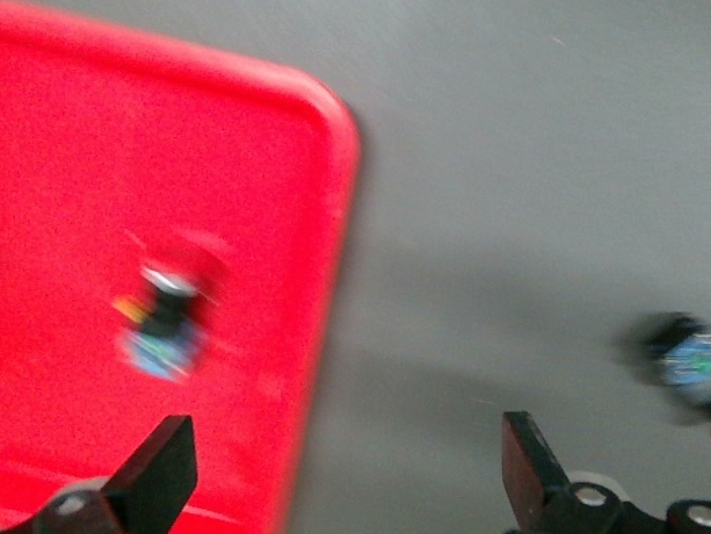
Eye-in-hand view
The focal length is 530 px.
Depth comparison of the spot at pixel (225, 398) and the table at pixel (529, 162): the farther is the spot at pixel (225, 398).
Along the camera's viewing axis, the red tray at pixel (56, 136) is 32 cm out.
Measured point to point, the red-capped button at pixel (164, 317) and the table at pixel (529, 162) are 23 cm apart.
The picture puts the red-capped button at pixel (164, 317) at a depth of 32 cm.
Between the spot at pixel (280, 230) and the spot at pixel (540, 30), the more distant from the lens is the spot at pixel (280, 230).
